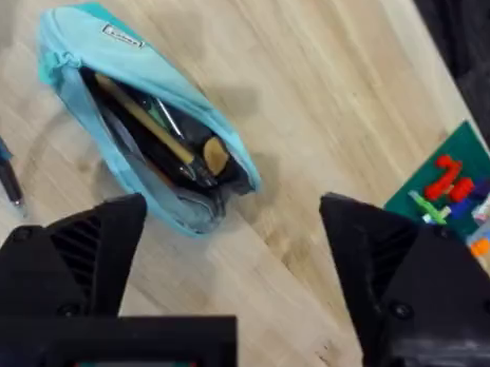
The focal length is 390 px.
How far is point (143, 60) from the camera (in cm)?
30.9
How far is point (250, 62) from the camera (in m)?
0.404
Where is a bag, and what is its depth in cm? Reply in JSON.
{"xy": [105, 70], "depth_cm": 27.2}
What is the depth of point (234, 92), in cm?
40.5
